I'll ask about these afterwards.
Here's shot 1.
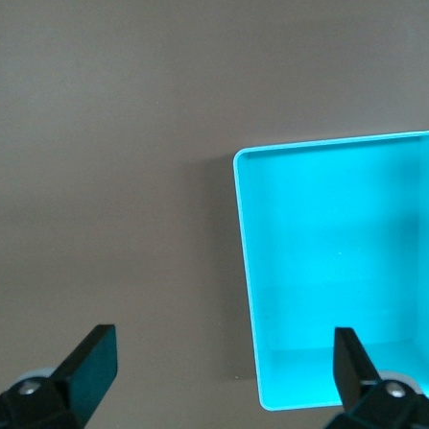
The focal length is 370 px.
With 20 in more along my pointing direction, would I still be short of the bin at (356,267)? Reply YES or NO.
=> NO.
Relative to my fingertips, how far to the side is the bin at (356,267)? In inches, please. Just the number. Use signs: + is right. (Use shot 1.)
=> +6
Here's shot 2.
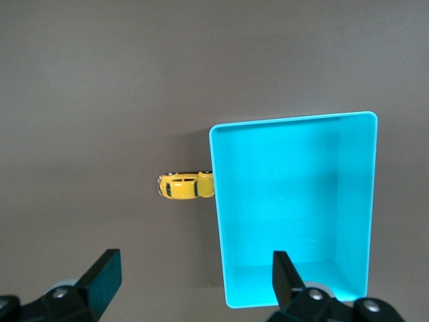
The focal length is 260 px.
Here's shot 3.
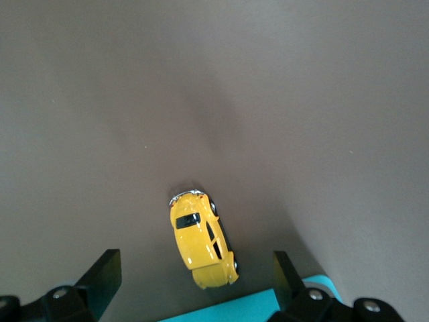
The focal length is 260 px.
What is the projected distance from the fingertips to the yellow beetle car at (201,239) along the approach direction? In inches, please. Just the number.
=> 3
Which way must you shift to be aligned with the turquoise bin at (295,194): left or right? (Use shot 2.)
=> right
